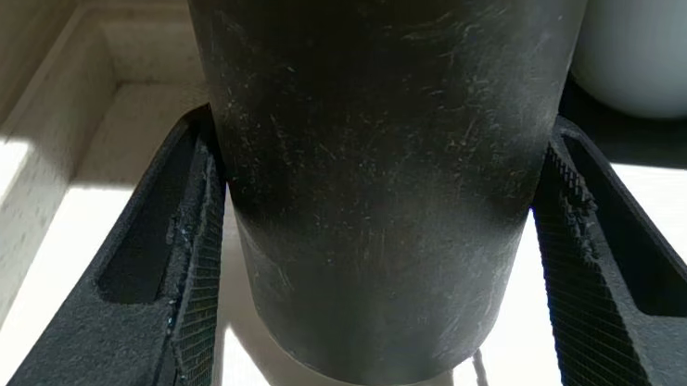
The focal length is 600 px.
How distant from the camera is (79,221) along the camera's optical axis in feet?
0.954

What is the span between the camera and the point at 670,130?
0.254m

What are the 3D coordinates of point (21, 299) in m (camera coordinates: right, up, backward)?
(-0.138, -0.045, -0.256)

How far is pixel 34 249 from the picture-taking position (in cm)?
27.1

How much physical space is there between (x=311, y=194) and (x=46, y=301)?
0.199 meters

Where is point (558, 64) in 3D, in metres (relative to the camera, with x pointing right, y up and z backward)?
(0.037, 0.022, -0.103)

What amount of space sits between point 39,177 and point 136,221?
196 mm

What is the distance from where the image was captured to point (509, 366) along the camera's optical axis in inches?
7.37

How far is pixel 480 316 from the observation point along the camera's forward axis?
0.141 meters

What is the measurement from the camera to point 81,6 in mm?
328

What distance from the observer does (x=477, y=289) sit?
13.2 centimetres

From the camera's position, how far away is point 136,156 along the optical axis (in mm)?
321

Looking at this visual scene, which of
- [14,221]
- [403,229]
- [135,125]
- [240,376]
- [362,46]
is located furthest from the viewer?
[135,125]

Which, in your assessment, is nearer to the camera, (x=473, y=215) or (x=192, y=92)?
(x=473, y=215)

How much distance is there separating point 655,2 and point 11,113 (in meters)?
0.277

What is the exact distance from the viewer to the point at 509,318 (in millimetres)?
199

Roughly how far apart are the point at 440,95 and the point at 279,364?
124mm

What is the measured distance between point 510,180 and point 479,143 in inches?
0.61

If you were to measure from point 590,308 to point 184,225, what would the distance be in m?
0.076

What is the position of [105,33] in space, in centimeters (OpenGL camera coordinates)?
(-13.5, 9.0, -33.0)

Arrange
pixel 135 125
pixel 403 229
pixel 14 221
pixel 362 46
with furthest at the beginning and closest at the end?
1. pixel 135 125
2. pixel 14 221
3. pixel 403 229
4. pixel 362 46

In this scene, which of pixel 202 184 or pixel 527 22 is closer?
pixel 527 22

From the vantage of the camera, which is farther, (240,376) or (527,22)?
(240,376)
